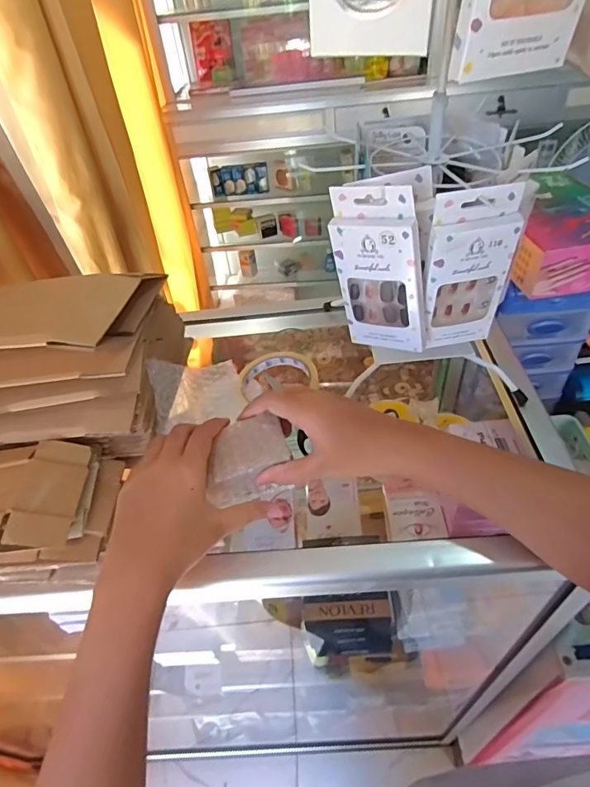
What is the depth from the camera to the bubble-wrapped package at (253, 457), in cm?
41.9
